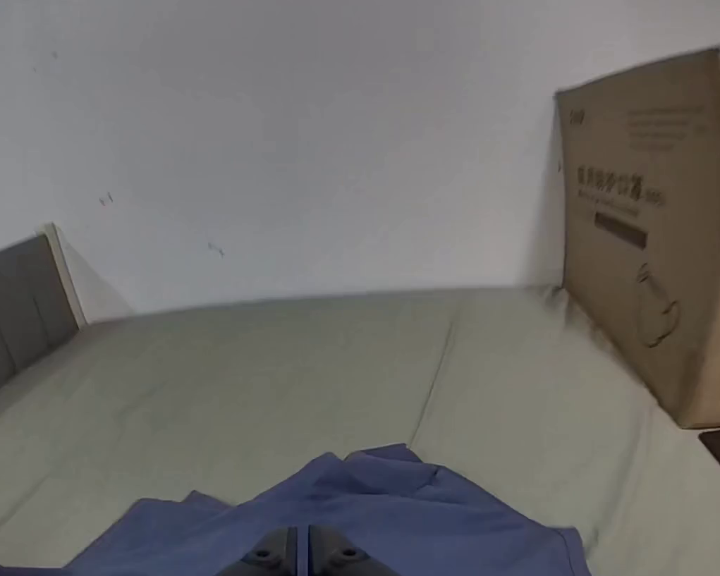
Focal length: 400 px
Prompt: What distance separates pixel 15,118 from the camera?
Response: 96.8 cm

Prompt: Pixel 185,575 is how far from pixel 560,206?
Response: 106.6 cm

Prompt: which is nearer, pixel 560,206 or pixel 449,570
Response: Pixel 449,570

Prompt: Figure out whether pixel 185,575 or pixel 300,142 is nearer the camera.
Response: Pixel 185,575

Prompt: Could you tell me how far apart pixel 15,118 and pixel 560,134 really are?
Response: 165.1 cm

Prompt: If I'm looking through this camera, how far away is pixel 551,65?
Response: 83.9 cm

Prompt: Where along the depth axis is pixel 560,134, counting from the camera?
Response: 89.2 cm

